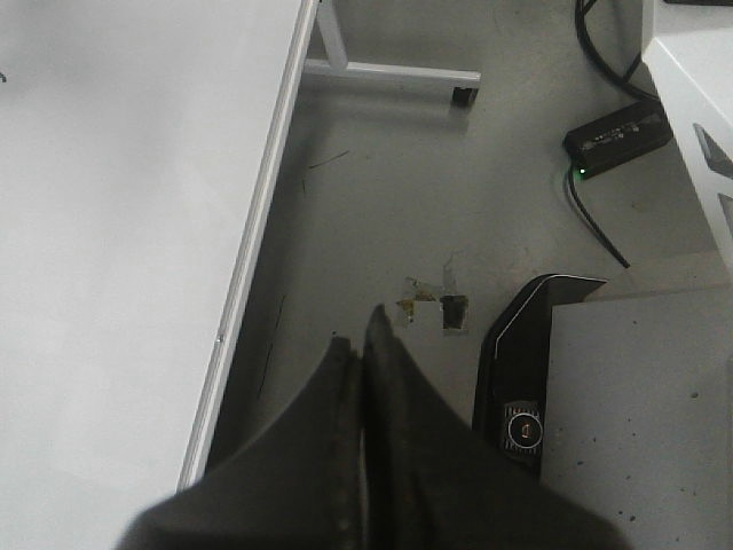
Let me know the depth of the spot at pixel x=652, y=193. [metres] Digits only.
1.076

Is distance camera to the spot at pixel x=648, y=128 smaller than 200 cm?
Yes.

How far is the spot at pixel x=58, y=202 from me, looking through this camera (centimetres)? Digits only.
33.4

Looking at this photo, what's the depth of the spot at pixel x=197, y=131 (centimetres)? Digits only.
39.9

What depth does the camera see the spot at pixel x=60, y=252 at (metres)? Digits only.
0.331

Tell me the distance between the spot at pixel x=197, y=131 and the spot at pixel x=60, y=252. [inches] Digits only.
4.9

